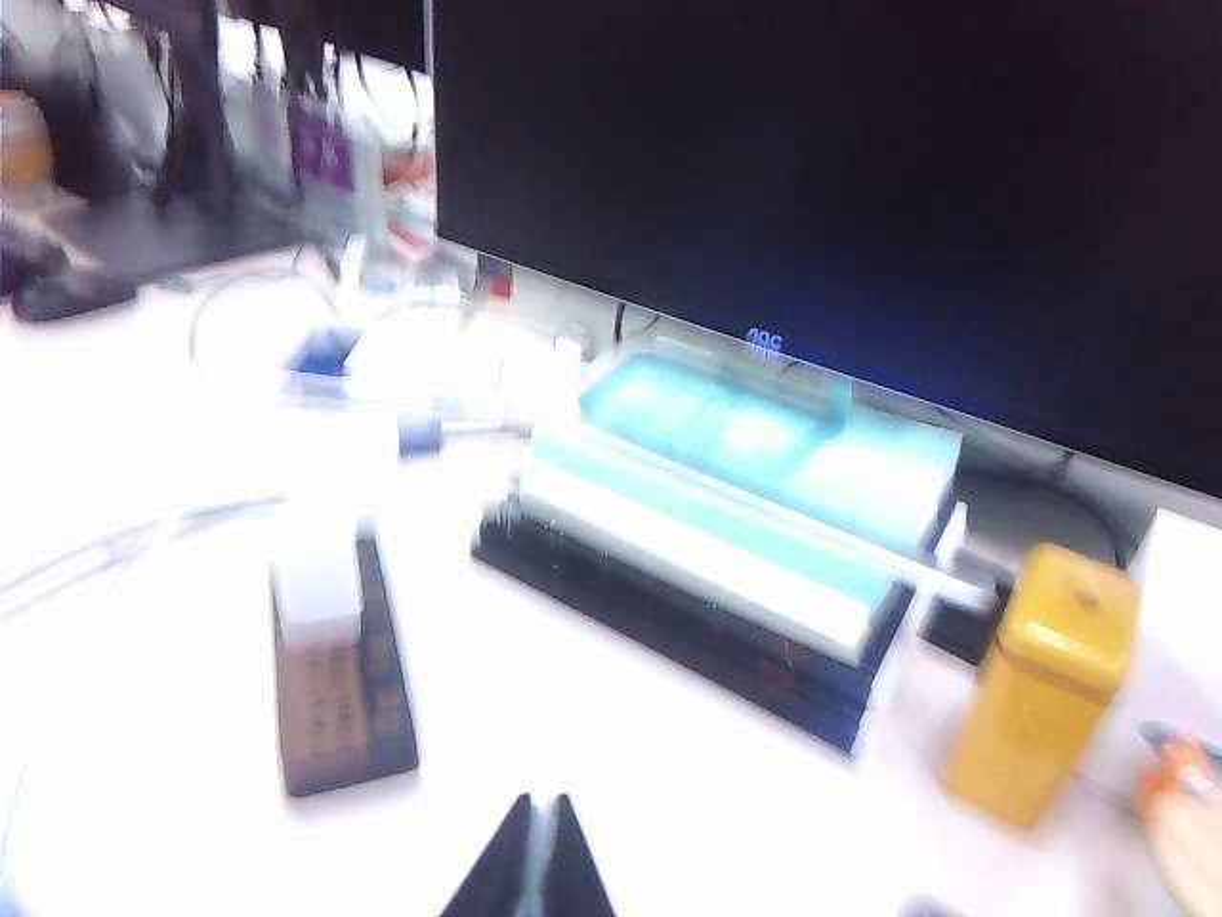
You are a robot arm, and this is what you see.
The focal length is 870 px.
At its longest, the strip at (340, 690) measures roughly thirteen centimetres.
The depth of the charger at (319, 575) is forty-nine centimetres.
From the viewpoint of this photo, the strip at (340, 690) is fifty centimetres away.
